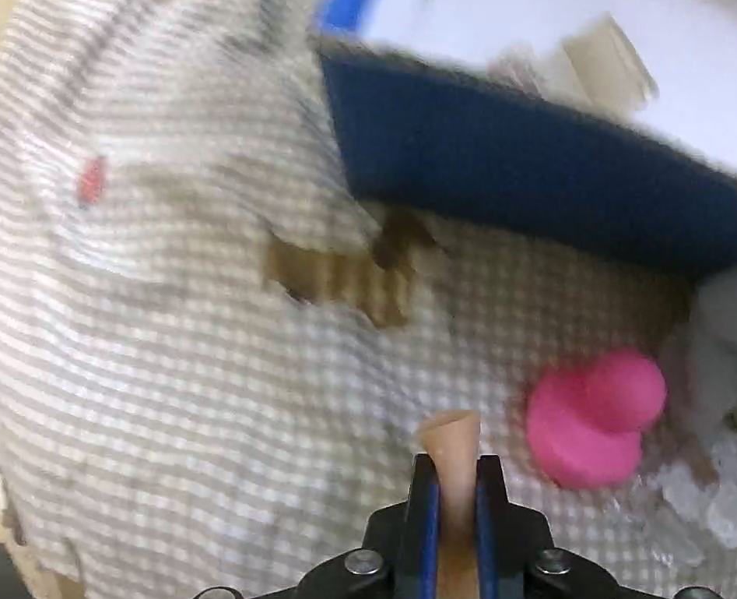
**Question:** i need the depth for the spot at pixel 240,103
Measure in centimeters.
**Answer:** 19.1 cm

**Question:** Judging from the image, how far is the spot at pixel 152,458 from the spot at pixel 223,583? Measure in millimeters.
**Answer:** 46 mm

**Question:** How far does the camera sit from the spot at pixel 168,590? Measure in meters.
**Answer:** 0.125 m

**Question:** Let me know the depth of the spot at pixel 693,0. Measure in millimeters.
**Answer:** 189 mm

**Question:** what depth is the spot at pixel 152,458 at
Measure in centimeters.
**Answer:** 14.2 cm

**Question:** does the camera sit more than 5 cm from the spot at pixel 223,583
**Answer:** Yes

